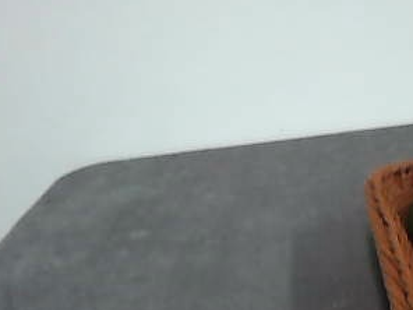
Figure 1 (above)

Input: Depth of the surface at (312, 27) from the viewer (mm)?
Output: Approximately 699 mm.
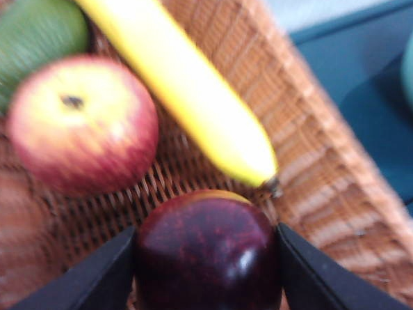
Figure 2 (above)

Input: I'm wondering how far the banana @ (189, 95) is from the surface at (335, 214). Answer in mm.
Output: I'd say 102 mm.
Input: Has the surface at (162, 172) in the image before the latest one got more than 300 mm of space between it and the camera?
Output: Yes.
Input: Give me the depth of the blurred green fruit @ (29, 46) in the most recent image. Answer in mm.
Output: Roughly 172 mm.
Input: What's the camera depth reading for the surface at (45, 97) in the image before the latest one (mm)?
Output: It's roughly 756 mm from the lens.
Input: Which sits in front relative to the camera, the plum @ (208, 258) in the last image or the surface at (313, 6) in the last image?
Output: The plum @ (208, 258) in the last image is closer.
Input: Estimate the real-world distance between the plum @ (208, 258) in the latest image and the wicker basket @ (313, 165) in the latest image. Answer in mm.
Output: approx 96 mm
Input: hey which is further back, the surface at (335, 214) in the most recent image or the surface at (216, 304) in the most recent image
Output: The surface at (335, 214) in the most recent image.
